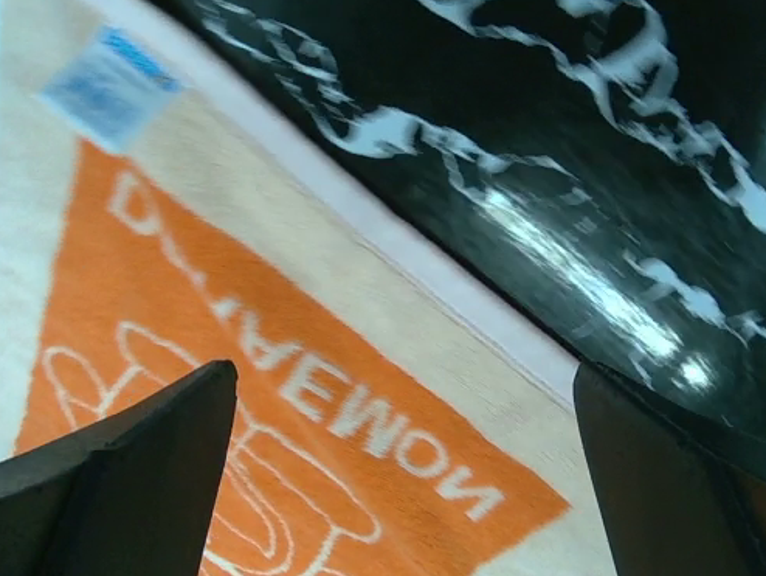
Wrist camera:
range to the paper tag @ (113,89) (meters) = 0.222
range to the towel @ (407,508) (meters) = 0.283
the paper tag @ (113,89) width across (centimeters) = 3.5
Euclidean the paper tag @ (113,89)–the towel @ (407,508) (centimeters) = 21.5
